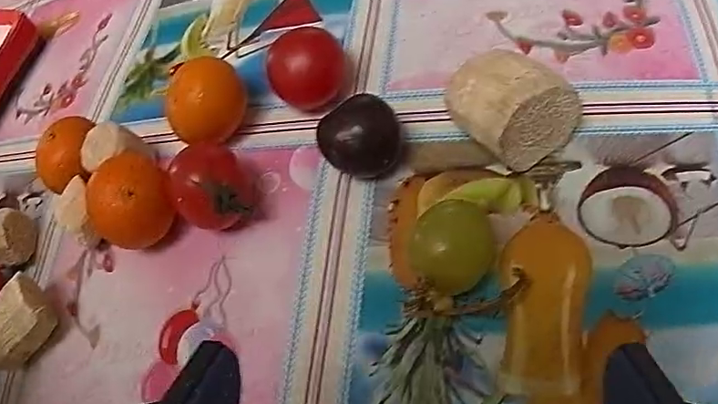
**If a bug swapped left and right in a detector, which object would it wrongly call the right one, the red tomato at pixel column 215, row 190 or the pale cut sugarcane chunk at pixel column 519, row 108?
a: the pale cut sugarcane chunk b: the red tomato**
b: the red tomato

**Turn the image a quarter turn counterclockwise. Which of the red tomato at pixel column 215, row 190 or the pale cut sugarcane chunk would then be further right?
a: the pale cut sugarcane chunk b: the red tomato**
b: the red tomato

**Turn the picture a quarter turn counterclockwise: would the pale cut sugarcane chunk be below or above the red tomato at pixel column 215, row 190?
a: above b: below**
a: above

